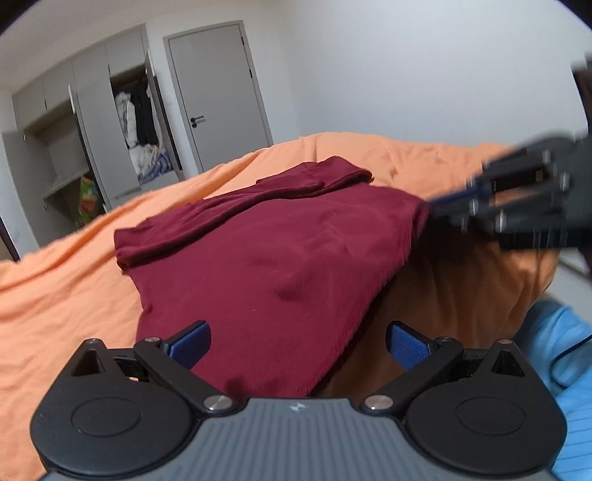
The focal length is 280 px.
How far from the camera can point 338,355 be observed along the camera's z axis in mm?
168

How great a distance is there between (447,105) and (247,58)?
223.7 cm

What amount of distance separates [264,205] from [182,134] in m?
2.66

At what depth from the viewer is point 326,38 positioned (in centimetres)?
181.9

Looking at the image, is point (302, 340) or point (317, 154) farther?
point (317, 154)

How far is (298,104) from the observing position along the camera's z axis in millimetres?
2753

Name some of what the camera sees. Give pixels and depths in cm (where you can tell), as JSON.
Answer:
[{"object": "orange bedspread", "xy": [56, 296]}, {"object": "maroon shirt", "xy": [278, 252], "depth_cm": 26.3}]

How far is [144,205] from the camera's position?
0.71 meters

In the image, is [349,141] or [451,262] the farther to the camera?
[349,141]

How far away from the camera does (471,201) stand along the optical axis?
19.9 cm

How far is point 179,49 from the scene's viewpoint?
2.07 metres

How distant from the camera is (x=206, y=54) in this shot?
2.23 m

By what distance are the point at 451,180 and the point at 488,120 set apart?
4.057ft

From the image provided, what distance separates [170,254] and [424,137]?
1759 mm

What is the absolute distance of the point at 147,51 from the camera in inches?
74.69

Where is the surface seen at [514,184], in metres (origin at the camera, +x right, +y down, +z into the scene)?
(0.173, -0.058, 0.168)

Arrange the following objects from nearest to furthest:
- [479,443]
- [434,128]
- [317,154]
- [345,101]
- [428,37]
[479,443]
[317,154]
[428,37]
[434,128]
[345,101]

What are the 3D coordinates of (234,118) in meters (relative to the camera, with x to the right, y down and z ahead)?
(-0.709, -1.484, 2.669)
